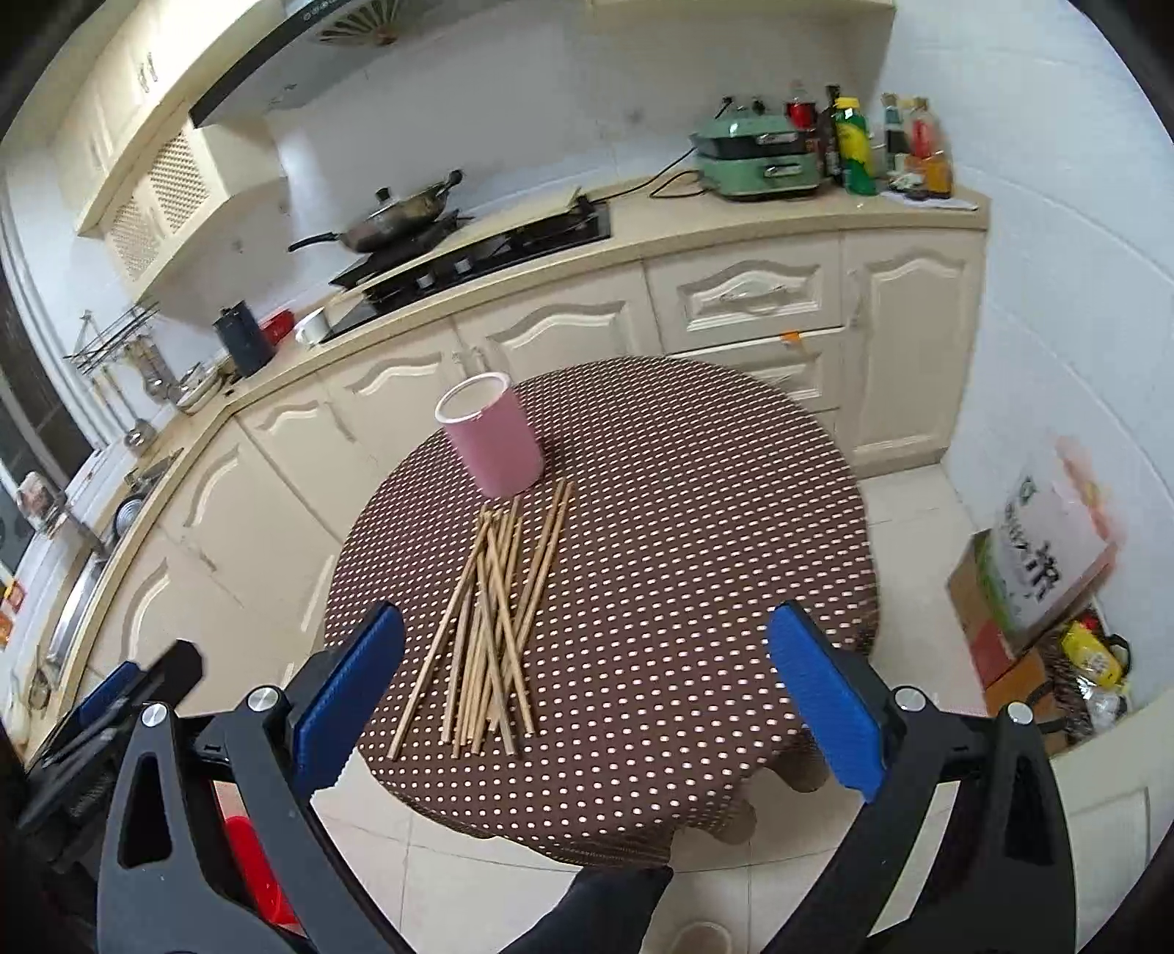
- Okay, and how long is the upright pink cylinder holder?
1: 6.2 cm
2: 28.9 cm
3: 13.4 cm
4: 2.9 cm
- 3
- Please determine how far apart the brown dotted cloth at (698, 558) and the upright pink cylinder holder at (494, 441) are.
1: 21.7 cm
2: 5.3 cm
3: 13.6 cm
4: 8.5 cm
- 1
